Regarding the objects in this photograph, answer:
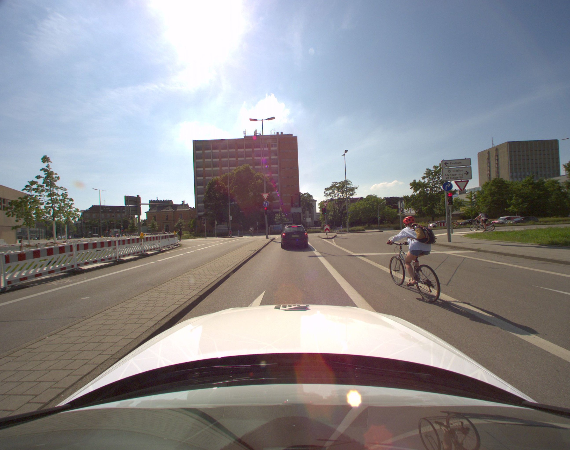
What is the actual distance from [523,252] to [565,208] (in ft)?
233

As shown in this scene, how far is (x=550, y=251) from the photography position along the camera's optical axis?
8.69 m

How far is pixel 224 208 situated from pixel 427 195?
50989 mm

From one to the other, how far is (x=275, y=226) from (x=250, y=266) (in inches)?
2039

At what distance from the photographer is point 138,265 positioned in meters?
9.28

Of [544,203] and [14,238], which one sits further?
[544,203]

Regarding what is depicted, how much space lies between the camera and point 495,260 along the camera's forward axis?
26.2 ft

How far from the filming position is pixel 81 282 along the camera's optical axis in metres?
6.56

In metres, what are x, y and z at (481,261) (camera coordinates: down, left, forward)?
(1.37, -7.13, 7.89)

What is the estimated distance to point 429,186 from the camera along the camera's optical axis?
54.4 metres

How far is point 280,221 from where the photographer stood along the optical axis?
4931 cm

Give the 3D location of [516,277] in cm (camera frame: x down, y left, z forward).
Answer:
(139, -594, 558)

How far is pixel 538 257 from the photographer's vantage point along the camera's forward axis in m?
7.92

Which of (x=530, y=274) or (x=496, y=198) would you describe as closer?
(x=530, y=274)

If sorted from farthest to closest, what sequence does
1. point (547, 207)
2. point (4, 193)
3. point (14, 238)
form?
1. point (547, 207)
2. point (14, 238)
3. point (4, 193)

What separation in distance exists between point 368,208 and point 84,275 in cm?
4888

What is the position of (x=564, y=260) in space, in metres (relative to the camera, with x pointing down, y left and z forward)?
(1.22, -9.23, 7.13)

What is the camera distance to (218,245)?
16899 mm

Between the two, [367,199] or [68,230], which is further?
[68,230]

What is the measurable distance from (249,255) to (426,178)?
61.3m

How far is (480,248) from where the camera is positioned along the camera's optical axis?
10488 mm

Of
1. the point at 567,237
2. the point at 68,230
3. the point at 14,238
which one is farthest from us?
the point at 68,230

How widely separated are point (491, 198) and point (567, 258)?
62570mm
